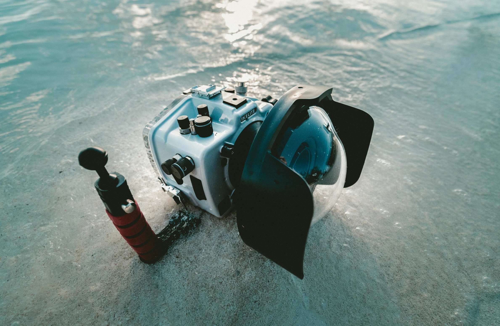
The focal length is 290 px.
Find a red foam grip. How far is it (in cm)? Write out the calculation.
Position in the image: (138, 234)
Endpoints: (107, 210), (158, 258)
Apparent span = sqrt((158 - 107)**2 + (258 - 210)**2) = 70 px
Real span ~ 9.5 cm
Distance from the camera = focal length * real span / apparent span = 290 * 9.5 / 70 = 39.4 cm
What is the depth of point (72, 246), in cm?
46.7
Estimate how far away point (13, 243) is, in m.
0.470
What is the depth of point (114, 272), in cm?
43.3
